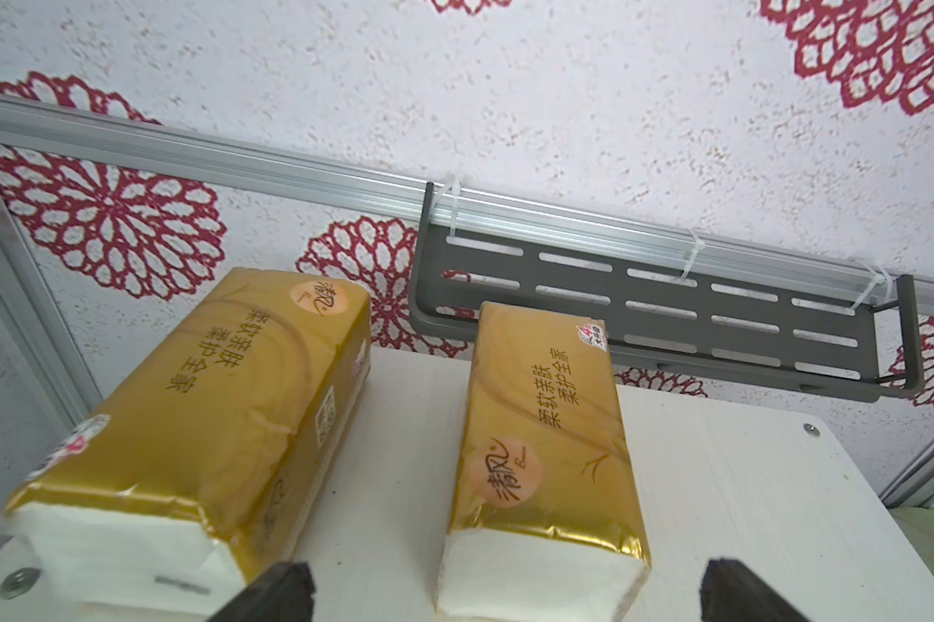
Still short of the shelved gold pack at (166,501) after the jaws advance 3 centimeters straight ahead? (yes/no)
Yes

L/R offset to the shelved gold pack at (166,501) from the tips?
For the shelved gold pack at (166,501): 11.7 centimeters to the left.

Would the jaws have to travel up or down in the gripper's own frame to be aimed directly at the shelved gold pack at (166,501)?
For pointing at the shelved gold pack at (166,501), the required vertical shift in the gripper's frame is down.

